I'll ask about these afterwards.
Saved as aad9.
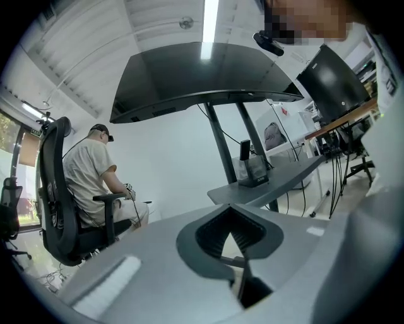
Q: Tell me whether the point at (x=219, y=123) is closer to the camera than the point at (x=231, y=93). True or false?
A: False
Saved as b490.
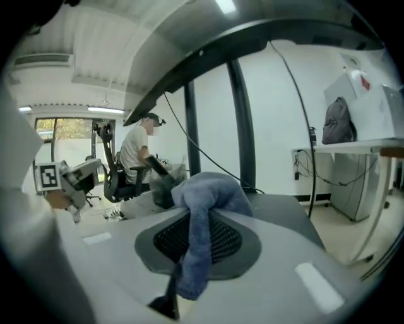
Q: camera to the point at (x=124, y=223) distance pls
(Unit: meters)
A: About 0.05 m
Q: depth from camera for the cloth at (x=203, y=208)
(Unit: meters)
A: About 0.09 m
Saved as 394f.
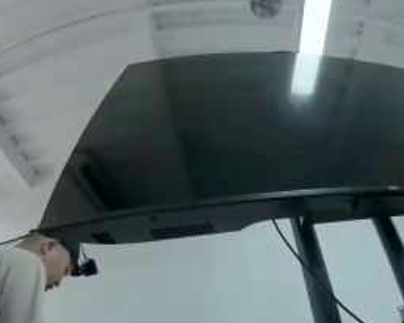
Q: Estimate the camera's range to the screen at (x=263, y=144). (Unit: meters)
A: About 0.46 m
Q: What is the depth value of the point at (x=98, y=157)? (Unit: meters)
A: About 0.52 m
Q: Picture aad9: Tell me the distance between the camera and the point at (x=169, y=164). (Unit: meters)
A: About 1.35 m
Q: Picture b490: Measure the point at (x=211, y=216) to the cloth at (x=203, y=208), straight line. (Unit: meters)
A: About 0.01 m
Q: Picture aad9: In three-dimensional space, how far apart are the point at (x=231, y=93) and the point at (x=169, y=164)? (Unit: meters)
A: About 1.20 m
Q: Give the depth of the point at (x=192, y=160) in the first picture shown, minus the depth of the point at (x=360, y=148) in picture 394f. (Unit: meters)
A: 0.95 m
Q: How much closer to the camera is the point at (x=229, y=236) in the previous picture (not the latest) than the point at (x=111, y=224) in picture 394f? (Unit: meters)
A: 0.33 m
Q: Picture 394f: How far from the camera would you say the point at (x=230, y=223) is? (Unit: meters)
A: About 0.39 m
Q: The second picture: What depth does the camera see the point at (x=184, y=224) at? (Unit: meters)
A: About 0.08 m
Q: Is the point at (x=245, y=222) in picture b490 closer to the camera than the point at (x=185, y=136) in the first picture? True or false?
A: True
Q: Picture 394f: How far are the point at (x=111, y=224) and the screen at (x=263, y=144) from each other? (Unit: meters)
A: About 0.30 m
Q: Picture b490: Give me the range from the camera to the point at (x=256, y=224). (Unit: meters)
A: About 0.06 m
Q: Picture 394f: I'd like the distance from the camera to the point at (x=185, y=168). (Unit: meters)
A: About 0.44 m
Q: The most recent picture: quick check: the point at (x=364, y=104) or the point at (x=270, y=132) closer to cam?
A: The point at (x=270, y=132)
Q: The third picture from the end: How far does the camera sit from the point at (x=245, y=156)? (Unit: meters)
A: About 0.29 m
